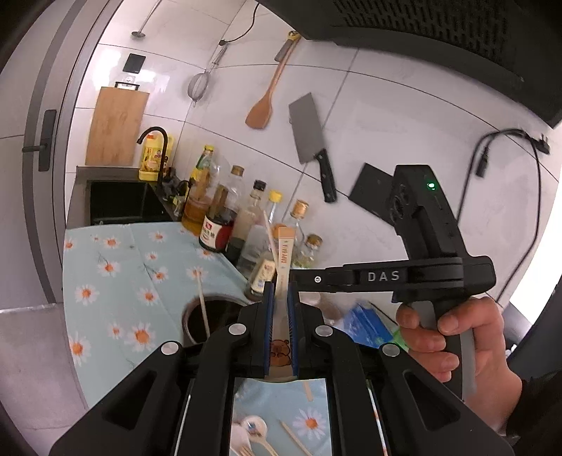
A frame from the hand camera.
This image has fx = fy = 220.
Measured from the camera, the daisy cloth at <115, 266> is 40 centimeters away.
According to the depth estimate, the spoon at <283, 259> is 13 centimeters from the camera.
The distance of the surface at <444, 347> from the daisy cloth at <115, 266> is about 59 centimeters.
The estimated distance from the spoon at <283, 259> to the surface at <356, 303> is 39 centimeters.
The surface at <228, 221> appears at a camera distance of 60 centimeters.
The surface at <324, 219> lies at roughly 50 centimeters from the camera.
